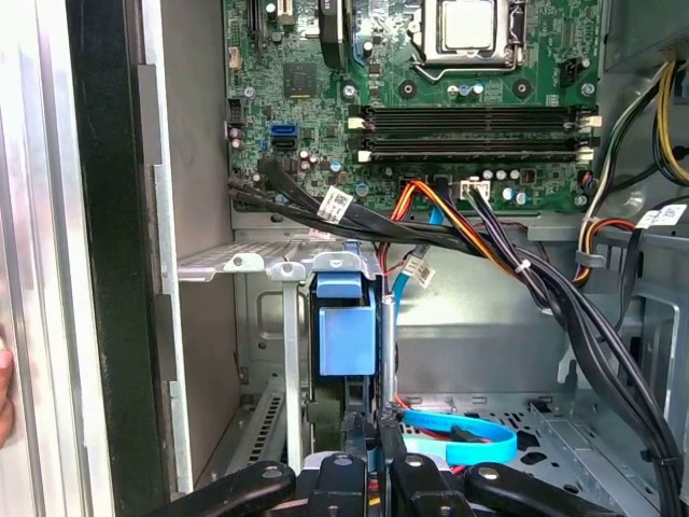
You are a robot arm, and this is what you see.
Depth comparison of the surface at (x=143, y=195) and the surface at (x=241, y=354): the farther is the surface at (x=241, y=354).
Comparing the surface at (x=106, y=75) with the surface at (x=540, y=229), the object at greater depth is the surface at (x=540, y=229).
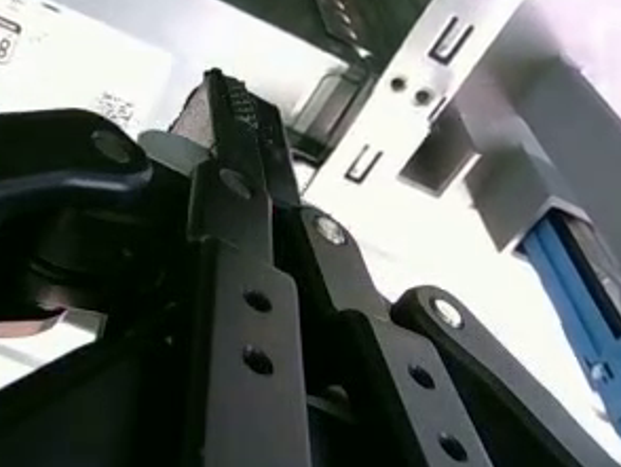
Depth comparison of the surface at (x=252, y=157) and the surface at (x=434, y=85): the farther is the surface at (x=434, y=85).
Comparing the surface at (x=170, y=28) with the surface at (x=436, y=182), the object at greater depth is the surface at (x=436, y=182).
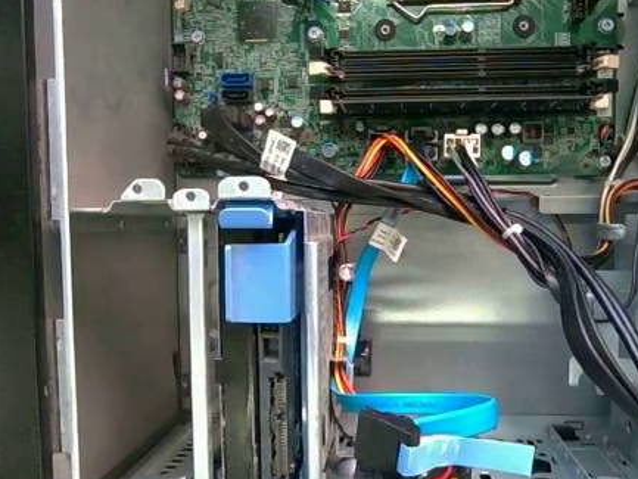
Depth comparison of the surface at (x=553, y=270) and the surface at (x=258, y=233): the farther is the surface at (x=553, y=270).
Comparing the surface at (x=486, y=220) with the surface at (x=162, y=180), the object at greater depth is the surface at (x=162, y=180).
